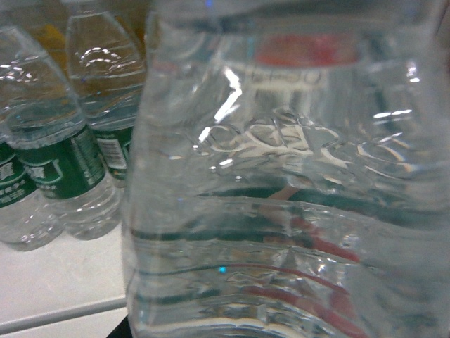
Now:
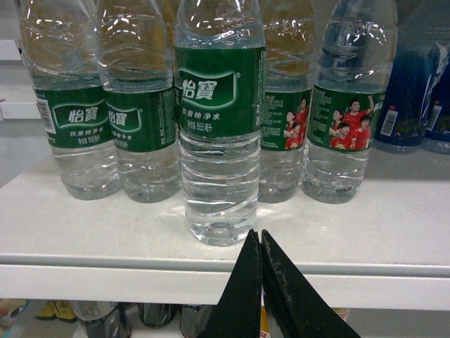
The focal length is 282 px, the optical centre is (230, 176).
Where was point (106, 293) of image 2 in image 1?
out of view
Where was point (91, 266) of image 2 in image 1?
[47, 322]
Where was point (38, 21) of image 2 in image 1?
out of view
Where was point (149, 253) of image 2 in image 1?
[102, 294]
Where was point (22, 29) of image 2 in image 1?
out of view
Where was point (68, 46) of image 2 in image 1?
out of view
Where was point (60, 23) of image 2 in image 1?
out of view
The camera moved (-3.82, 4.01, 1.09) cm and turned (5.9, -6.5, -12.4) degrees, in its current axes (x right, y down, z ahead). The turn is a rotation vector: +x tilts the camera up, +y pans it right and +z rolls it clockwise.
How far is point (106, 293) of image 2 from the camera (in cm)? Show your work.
Same point in image 1: out of view, so can't triangulate
Estimated depth ≈ 22.7 cm
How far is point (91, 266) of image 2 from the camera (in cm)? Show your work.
Same point in image 1: (47, 322)
Lens distortion: small
Without the rotation = (47, 322) rotated by (-5.9, 6.5, 12.4) degrees = (53, 309)
Disparity in y = 309 - 266 = 43 px
Pixels from centre = 309 - 176 = 133 px
Depth = (focal length × move down - pixels from centre × move ahead) / disparity = (282 × 4.01 - 133 × 1.09) / 43 = (1130.82 - 144.97) / 43 = 985.85 / 43 = 22.9 cm
